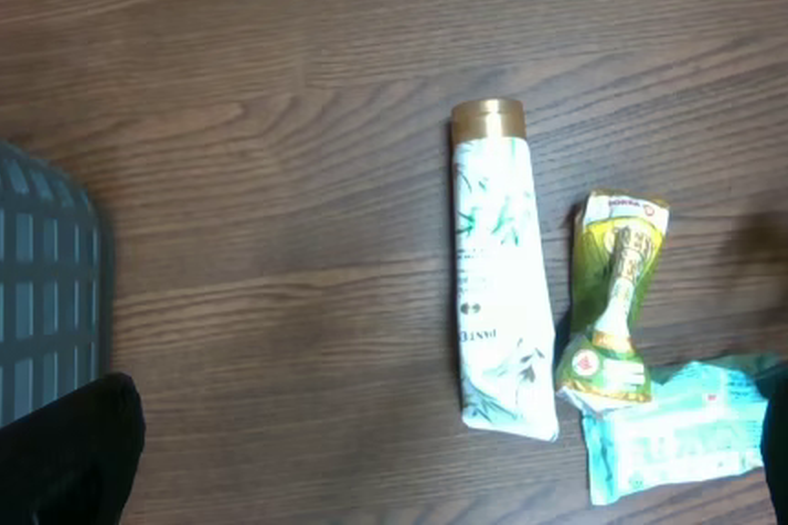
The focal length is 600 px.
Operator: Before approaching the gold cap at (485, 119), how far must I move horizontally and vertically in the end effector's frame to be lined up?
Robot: right by 2.8cm, then down by 4.9cm
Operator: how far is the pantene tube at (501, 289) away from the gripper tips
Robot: 26.9cm
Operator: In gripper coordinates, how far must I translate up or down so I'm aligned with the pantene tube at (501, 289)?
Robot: down by 13.7cm
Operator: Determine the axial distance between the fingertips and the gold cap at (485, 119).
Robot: 28.8cm
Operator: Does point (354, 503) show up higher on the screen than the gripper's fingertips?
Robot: no
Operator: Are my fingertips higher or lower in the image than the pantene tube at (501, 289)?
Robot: lower
